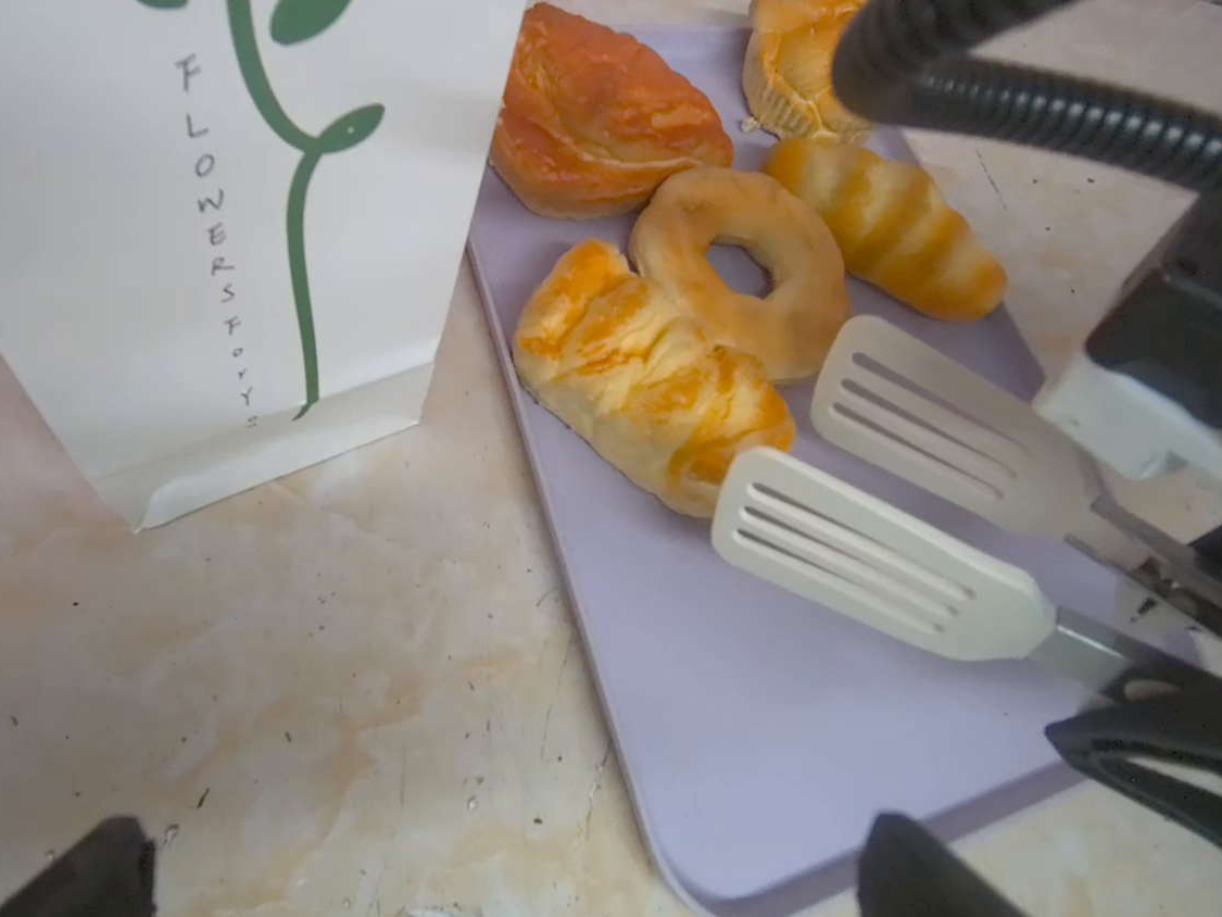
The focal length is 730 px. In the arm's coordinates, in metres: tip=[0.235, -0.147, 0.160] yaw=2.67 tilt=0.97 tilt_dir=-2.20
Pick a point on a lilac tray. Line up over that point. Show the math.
Lilac tray: pixel (789, 726)
Spot straight below the gripper: (392, 863)
Offset right in the picture ≈ 0.142 m
Offset up in the picture ≈ 0.040 m
Picture right, in the arm's axes = (cos(yaw), sin(yaw)) = (cos(2.67), sin(2.67)) = (-0.891, 0.454)
Picture up, in the arm's axes = (-sin(yaw), cos(yaw)) = (-0.454, -0.891)
Move = offset right * picture right + offset up * picture up = 0.142 * (-0.891, 0.454) + 0.040 * (-0.454, -0.891) = (-0.145, 0.029) m
Target = tip + move = (0.235, -0.147) + (-0.145, 0.029) = (0.090, -0.118) m
Distance to move = sqrt((-0.145)^2 + 0.029^2) = 0.148 m
Already lined up (within 0.02 m)? 0.148 >= 0.02, so no
